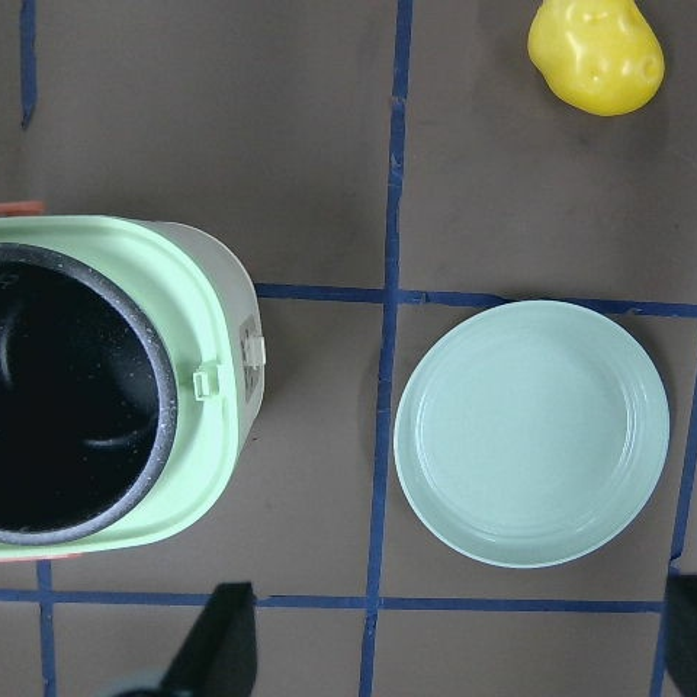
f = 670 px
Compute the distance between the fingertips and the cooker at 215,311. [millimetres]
198
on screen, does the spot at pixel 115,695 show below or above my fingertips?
below
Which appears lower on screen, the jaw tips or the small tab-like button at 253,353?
the jaw tips
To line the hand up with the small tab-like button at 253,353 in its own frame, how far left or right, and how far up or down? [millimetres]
100 left / 35 up
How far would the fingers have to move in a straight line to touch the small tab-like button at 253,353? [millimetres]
252
